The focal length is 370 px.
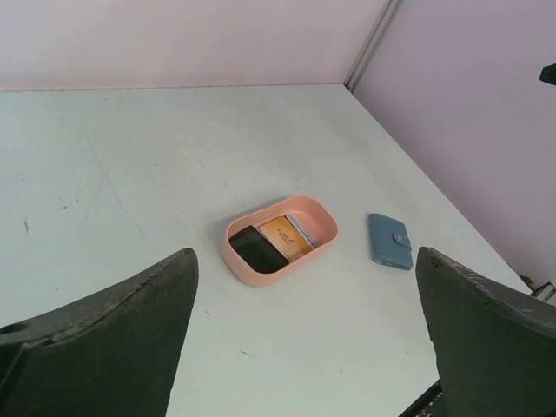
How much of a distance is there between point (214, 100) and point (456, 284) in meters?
0.743

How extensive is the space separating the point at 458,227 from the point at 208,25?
657 mm

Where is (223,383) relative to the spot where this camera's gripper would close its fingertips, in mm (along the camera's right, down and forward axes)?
(-74, 187, 294)

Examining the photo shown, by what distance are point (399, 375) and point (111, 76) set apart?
2.302ft

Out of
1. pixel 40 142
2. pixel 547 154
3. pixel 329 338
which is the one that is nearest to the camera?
pixel 329 338

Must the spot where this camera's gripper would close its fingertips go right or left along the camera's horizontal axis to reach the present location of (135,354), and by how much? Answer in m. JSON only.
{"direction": "left", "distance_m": 0.048}

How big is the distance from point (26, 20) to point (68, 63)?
85mm

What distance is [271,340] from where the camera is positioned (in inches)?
19.44

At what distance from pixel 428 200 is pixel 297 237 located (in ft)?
1.225

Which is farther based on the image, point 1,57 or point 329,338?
point 1,57

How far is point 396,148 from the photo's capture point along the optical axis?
2.966 ft

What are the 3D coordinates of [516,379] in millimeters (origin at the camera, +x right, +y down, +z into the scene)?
(50, 36, 73)

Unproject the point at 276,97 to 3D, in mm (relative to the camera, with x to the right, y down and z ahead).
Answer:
(-1, -256, 866)

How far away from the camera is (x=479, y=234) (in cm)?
79.5

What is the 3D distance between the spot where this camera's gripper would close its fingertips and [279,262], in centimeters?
41.6

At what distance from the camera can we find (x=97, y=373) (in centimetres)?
8.2

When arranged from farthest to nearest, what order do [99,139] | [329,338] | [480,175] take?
[480,175], [99,139], [329,338]

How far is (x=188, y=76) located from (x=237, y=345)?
56.1 cm

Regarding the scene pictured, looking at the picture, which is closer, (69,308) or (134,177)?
(69,308)

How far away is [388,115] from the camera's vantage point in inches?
39.55

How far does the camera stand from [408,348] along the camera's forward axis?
0.552 metres

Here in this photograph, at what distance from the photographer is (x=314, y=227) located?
0.639 metres

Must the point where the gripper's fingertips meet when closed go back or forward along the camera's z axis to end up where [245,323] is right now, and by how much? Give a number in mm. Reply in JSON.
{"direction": "forward", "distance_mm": 349}

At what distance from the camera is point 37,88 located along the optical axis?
2.155 feet

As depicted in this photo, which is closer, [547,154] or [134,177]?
[134,177]

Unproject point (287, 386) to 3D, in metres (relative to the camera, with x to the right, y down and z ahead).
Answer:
(0.013, 0.222, 0.464)

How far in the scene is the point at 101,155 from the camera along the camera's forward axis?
59.8 cm
